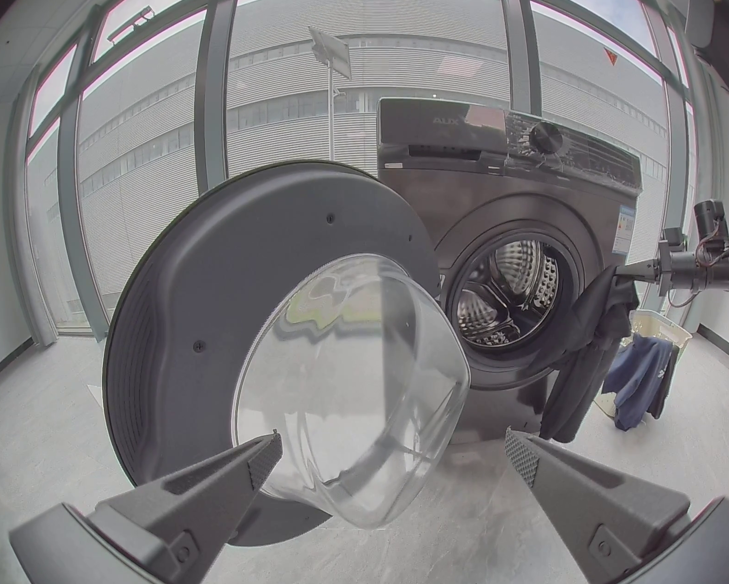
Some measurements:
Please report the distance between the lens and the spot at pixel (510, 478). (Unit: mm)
About 480 millimetres

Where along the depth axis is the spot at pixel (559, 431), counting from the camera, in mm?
About 465 millimetres

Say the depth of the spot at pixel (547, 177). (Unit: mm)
About 348 millimetres

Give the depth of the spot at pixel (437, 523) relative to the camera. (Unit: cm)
About 40.6 centimetres

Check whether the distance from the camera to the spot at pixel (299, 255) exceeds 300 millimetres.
No

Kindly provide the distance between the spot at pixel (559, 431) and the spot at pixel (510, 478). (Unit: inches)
About 7.7 inches

